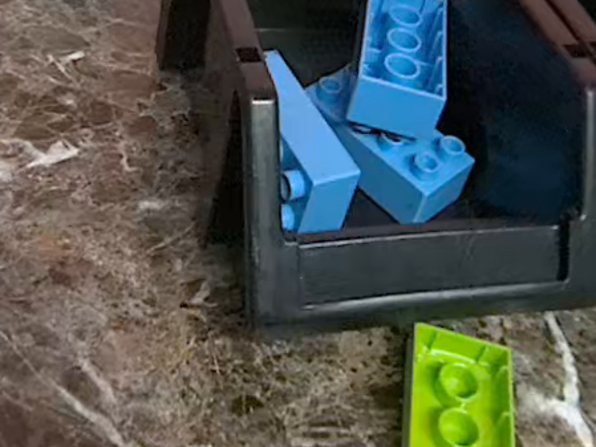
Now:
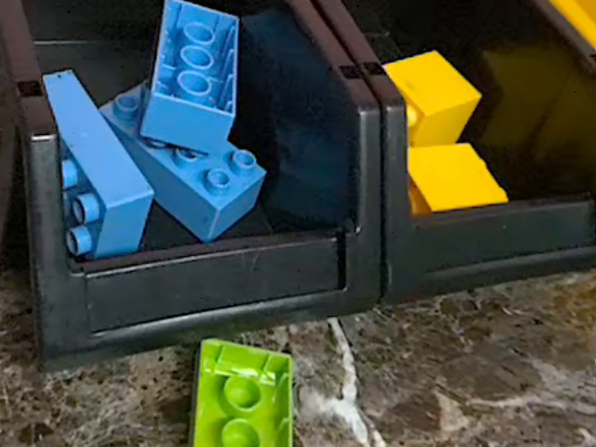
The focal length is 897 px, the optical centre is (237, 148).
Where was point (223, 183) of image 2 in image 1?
[430, 168]
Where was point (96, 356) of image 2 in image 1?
[307, 329]
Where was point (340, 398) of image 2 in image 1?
[561, 399]
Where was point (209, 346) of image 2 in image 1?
[422, 331]
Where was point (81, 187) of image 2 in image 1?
[288, 163]
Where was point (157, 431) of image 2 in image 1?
[368, 415]
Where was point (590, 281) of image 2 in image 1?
out of view
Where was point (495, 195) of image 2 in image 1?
out of view
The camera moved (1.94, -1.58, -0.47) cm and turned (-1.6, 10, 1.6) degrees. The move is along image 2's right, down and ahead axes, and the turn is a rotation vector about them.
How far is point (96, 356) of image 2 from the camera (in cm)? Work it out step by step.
Match in image 1: (307, 329)
Lens distortion: small, but non-square pixels can throw off triangulation
Estimated depth ≈ 27.0 cm
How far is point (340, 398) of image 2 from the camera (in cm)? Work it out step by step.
Match in image 1: (561, 399)
Lens distortion: small, but non-square pixels can throw off triangulation
Estimated depth ≈ 31.6 cm
